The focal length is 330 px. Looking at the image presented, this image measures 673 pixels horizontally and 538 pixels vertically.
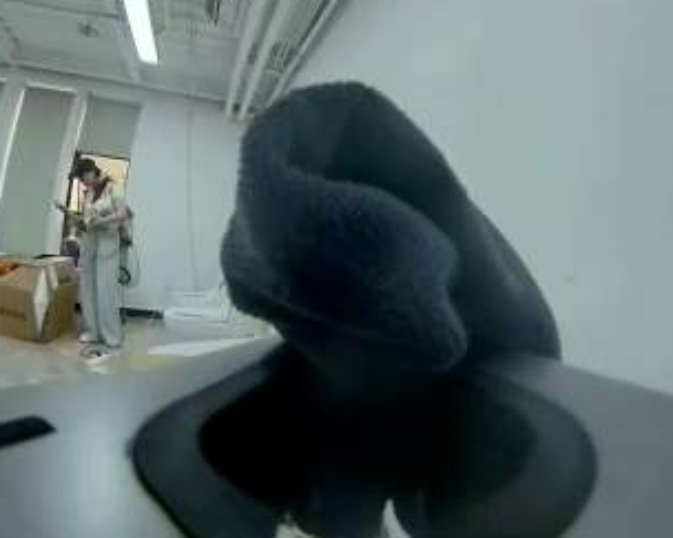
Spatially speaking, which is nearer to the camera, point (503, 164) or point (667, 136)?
point (667, 136)

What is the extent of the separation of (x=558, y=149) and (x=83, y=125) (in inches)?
184.60

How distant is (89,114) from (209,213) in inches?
76.93

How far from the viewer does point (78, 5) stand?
1.970m

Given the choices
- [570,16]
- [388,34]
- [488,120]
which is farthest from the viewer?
[388,34]

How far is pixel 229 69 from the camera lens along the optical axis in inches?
125.81

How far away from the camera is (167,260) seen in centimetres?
377.1

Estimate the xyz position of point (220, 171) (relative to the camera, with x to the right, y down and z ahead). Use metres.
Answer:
(-1.412, -1.108, 3.815)

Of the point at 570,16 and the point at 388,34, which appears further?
the point at 388,34

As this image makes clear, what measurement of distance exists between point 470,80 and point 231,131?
3701 millimetres

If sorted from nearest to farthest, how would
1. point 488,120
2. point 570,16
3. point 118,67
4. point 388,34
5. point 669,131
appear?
point 669,131 → point 570,16 → point 488,120 → point 388,34 → point 118,67

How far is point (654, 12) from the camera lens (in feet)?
0.938

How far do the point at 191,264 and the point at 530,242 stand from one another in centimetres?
385.9

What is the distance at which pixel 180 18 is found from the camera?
2.244 meters

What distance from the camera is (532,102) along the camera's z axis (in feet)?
1.799

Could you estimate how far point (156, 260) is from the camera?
12.237ft

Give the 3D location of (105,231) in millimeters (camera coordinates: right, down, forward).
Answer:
(-1937, -216, 2568)

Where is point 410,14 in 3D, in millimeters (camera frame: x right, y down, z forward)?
(253, -875, 923)

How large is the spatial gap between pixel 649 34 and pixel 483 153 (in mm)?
421

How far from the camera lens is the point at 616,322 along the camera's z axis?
0.441m

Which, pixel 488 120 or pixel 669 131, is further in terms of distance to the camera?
pixel 488 120

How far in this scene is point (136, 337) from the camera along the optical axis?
3037 millimetres

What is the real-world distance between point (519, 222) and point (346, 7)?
164.1 centimetres
